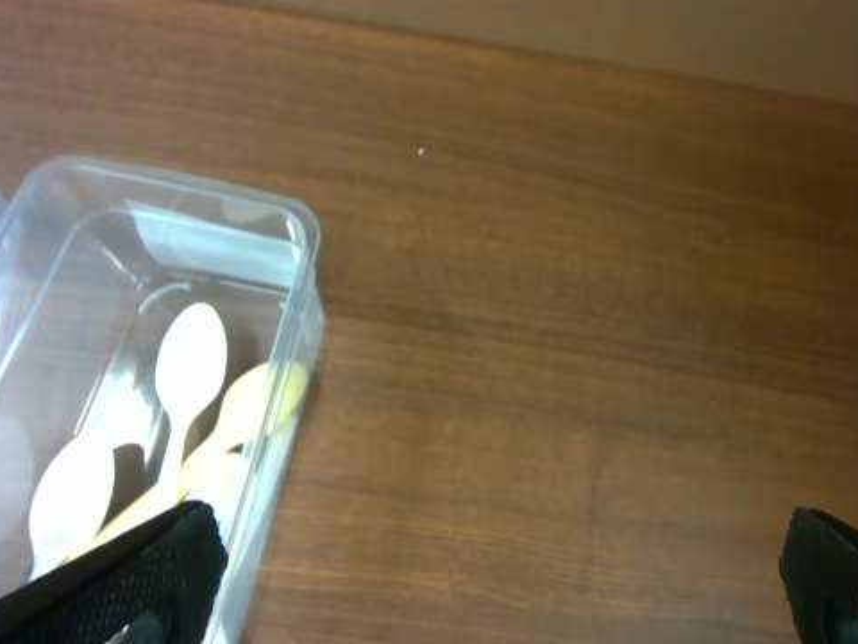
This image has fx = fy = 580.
The distance from the camera to the container at 134,242 comes out to 32 cm.
The distance separating the white spoon at 193,346 from the fingertips is 28 cm.
To grasp the container at 134,242, the jaws have to slide left.
